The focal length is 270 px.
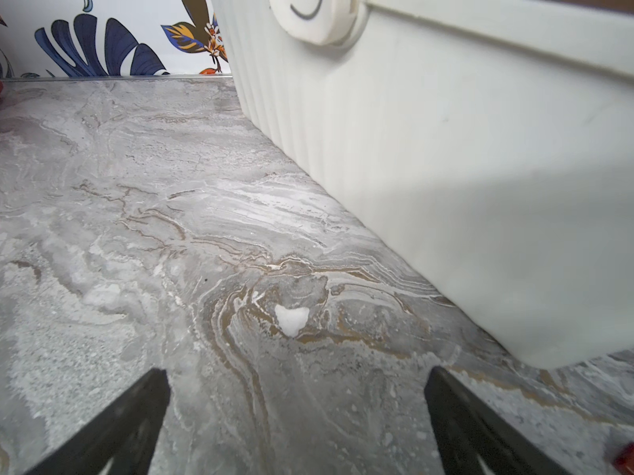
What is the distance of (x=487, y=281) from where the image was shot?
129 millimetres

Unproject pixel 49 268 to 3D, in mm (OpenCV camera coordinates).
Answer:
(-202, 22, 186)

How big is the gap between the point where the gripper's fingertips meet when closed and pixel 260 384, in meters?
0.06

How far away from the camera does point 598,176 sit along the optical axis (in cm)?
7.5

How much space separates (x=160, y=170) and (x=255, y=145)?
96 millimetres

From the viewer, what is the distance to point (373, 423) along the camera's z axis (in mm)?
133

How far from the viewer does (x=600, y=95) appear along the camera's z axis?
0.07m

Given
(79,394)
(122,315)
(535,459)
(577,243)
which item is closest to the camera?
(535,459)

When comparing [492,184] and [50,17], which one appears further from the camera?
[50,17]

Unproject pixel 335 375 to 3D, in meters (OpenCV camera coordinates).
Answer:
(0.009, 0.069, 0.145)

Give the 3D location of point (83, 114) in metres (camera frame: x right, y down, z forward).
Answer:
(-0.305, -0.150, 0.322)

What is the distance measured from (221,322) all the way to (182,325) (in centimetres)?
2.4

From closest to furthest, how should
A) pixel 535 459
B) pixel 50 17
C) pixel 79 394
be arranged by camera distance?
1. pixel 535 459
2. pixel 79 394
3. pixel 50 17

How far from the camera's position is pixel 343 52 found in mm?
123

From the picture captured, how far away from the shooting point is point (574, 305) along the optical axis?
10.1 cm

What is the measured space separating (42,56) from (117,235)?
0.47 m

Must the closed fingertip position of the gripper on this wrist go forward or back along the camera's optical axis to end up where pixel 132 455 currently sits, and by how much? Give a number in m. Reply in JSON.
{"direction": "back", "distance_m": 0.021}

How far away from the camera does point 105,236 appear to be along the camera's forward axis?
203 mm

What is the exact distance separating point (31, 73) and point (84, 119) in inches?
10.60

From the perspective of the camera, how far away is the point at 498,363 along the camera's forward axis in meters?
0.15

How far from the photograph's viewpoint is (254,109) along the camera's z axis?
0.783 ft

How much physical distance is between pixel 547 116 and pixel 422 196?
0.06 m

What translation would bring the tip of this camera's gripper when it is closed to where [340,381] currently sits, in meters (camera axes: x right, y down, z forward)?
(0.018, 0.022, 0.047)

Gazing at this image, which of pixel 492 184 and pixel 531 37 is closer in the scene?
pixel 531 37

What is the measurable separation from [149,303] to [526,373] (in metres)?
0.22

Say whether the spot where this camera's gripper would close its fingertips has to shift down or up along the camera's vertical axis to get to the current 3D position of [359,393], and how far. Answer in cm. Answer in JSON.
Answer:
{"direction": "down", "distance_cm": 2.6}

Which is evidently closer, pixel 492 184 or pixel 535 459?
pixel 535 459
